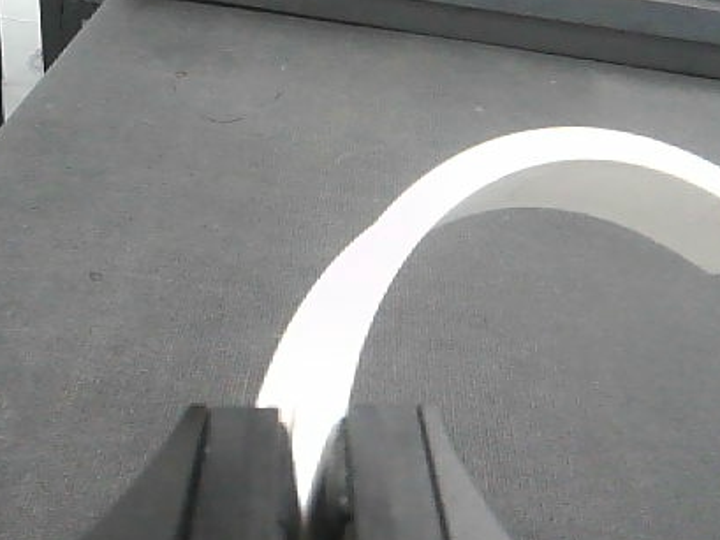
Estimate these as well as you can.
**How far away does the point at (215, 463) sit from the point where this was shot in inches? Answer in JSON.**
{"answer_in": 3.6}

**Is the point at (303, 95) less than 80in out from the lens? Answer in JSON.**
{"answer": true}

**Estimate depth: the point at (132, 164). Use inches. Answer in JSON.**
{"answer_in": 26.7}

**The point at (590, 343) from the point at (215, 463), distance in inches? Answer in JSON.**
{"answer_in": 20.6}

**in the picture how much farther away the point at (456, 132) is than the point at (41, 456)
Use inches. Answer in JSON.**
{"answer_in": 14.3}

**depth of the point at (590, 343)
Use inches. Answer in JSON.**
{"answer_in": 23.2}

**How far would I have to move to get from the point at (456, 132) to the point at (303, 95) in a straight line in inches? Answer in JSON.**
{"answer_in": 5.8}

